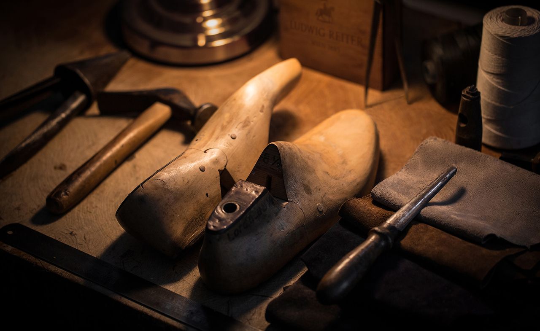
Edge to edge, the dark thread spool near (451, 64) spans 7 cm.
In reality, the shoe last heel block near (287, 201) is 9 cm wide.
Comparing how far the worn wooden handle near (107, 159) and the shoe last heel block near (287, 201) are from the camera, the farther is the worn wooden handle.
